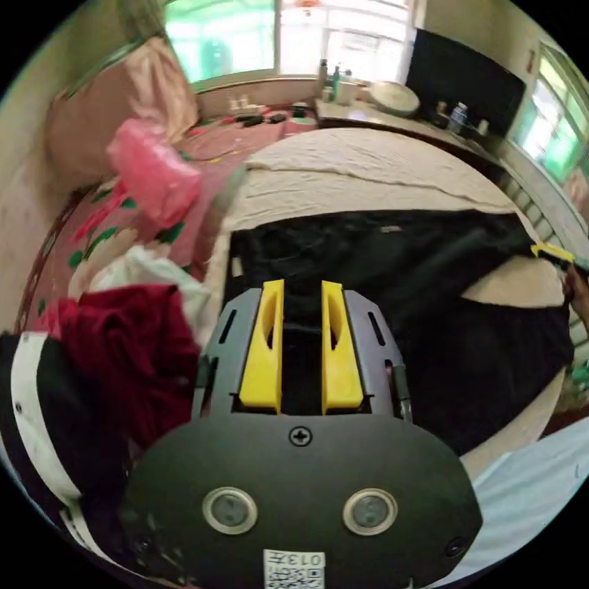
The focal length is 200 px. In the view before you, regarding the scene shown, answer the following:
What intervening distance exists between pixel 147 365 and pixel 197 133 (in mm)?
1653

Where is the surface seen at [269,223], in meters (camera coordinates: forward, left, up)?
(0.426, 0.059, 0.160)

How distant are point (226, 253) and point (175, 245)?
11.56 inches

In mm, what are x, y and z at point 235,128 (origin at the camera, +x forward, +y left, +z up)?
(1016, 418, 1129)

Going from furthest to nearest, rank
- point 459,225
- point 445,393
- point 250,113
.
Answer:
point 250,113
point 459,225
point 445,393

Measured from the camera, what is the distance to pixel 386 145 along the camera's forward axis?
69.5 centimetres

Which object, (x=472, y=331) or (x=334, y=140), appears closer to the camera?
(x=472, y=331)

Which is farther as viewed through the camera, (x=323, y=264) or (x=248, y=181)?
(x=248, y=181)

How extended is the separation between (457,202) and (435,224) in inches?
9.54

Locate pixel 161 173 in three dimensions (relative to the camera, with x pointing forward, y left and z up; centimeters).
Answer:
(49.3, 45.4, 39.8)

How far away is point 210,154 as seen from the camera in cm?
85.9

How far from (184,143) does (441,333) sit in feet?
5.676

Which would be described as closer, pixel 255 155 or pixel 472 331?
pixel 472 331

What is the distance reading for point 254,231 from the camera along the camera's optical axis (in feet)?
1.377

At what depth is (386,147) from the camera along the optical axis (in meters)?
0.686

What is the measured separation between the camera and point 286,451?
0.043 meters

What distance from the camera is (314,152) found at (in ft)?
2.070

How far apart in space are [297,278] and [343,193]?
0.331 m

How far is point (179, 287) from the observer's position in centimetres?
32.7

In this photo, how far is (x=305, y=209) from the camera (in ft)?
1.578

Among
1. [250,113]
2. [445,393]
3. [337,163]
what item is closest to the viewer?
[445,393]

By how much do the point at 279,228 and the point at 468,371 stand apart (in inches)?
19.52

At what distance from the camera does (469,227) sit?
45.2 centimetres
